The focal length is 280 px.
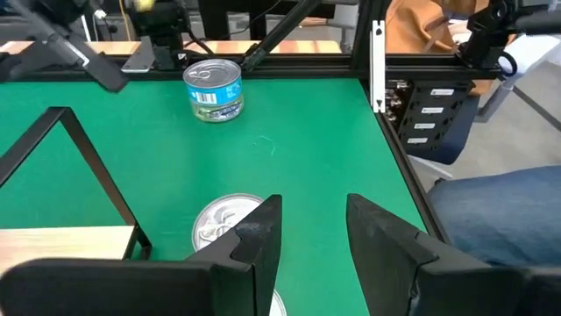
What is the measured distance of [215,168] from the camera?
378 millimetres

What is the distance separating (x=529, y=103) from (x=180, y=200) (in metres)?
2.206

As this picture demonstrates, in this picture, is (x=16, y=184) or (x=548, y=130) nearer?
(x=16, y=184)

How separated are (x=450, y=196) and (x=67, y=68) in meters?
0.765

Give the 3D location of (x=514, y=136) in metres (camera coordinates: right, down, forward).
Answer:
(1.264, -0.132, 1.531)

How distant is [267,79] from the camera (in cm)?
53.3

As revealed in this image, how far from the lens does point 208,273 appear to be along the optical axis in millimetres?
39

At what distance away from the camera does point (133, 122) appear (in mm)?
439

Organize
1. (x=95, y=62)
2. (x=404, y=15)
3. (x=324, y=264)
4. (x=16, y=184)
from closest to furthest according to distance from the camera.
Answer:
(x=95, y=62), (x=324, y=264), (x=16, y=184), (x=404, y=15)

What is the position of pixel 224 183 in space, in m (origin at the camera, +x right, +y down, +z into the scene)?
(-0.074, 0.029, 0.361)

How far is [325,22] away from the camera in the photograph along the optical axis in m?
0.792

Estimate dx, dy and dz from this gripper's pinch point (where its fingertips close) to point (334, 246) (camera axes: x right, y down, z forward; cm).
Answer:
(4.5, 7.3, 19.6)

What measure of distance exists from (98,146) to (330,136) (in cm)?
33.5

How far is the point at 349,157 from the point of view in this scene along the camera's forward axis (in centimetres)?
39.8

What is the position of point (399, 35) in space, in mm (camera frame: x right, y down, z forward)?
(433, -466, 1052)

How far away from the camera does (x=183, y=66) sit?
52.5 centimetres

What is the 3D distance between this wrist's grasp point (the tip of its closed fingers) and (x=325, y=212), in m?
0.233

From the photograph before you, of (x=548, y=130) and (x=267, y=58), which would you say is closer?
(x=267, y=58)

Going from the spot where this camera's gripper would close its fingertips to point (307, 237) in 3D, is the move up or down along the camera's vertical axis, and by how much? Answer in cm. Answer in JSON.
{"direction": "down", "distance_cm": 6.5}

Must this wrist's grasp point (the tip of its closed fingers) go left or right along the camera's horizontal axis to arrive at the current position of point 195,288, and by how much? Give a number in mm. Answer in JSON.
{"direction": "left", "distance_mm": 22}

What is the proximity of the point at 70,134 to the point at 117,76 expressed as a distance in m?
0.092

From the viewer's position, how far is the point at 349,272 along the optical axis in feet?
0.940

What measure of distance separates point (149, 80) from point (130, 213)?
0.349 m

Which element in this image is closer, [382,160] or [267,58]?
[382,160]

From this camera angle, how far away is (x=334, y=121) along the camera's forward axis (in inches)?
17.78

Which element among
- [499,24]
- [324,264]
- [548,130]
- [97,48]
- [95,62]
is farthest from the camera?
[548,130]

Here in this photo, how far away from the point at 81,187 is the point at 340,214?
0.322 meters
